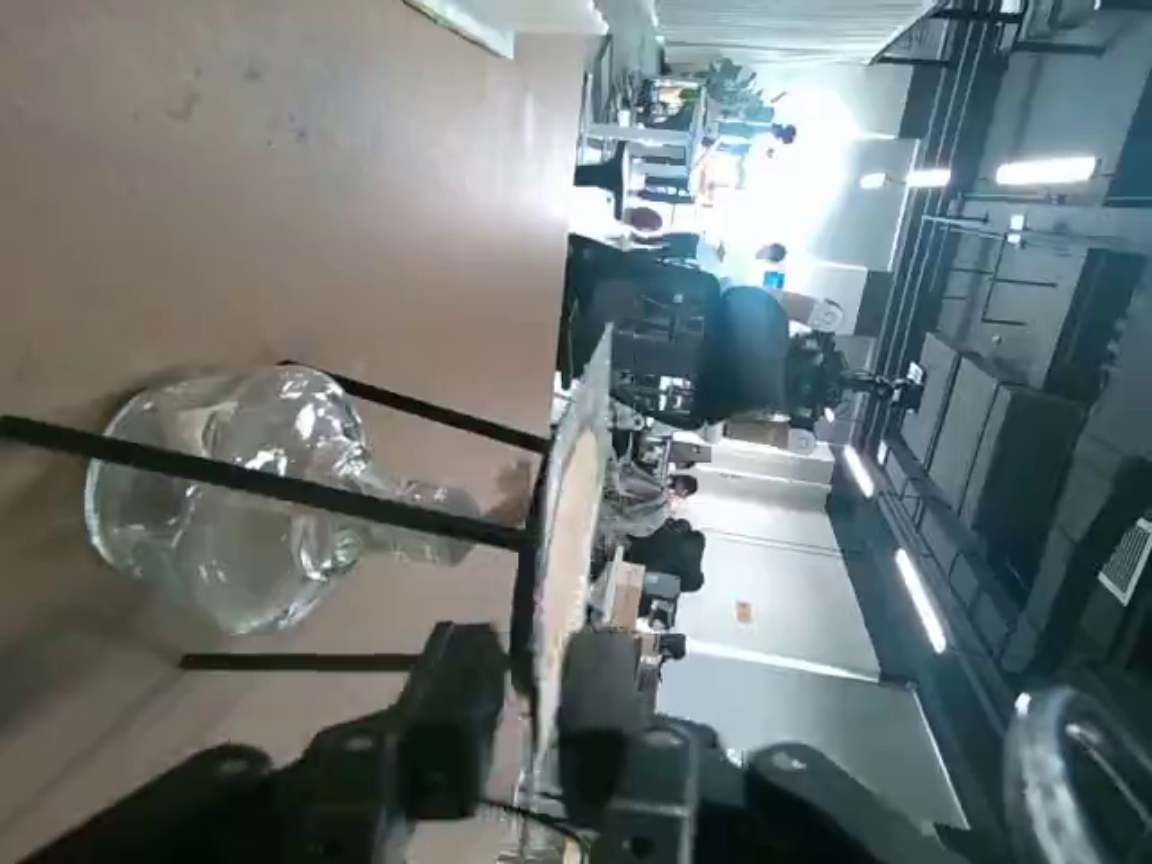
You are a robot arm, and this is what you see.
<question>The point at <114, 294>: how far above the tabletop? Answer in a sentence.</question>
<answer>Its height is 0.0 in.</answer>
